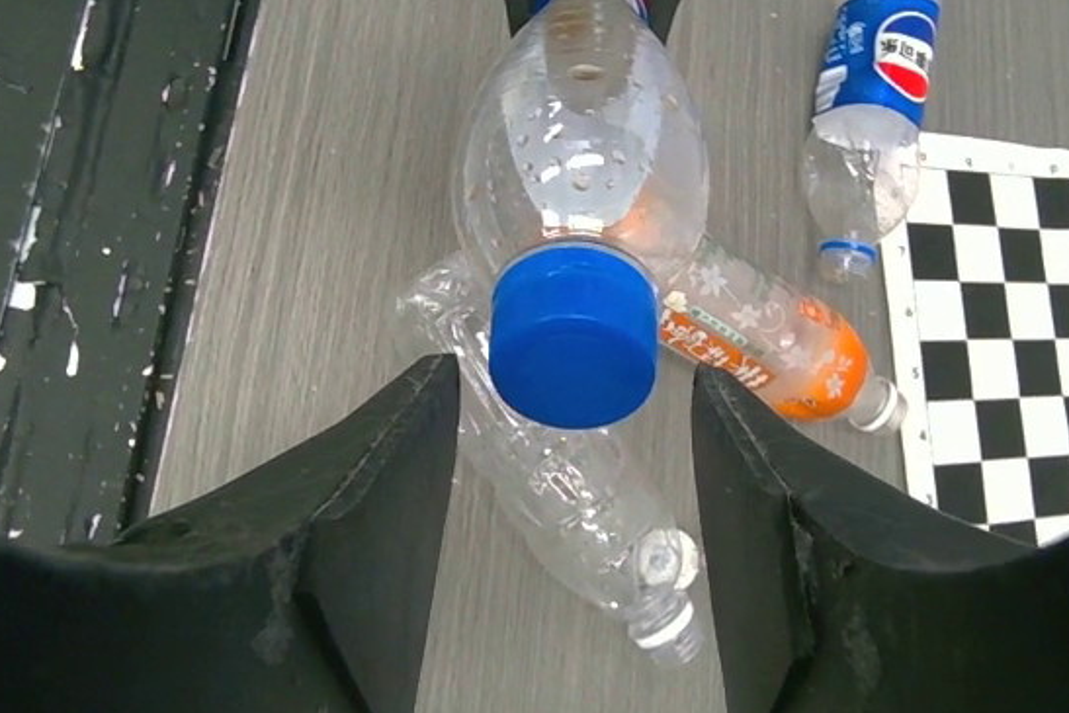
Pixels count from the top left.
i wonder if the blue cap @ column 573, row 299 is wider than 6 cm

no

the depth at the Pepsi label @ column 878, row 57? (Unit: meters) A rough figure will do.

approximately 0.47 m

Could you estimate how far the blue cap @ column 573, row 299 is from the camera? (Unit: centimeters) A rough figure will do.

approximately 14 cm

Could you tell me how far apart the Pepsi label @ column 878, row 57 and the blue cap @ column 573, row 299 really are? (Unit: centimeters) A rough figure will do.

approximately 39 cm

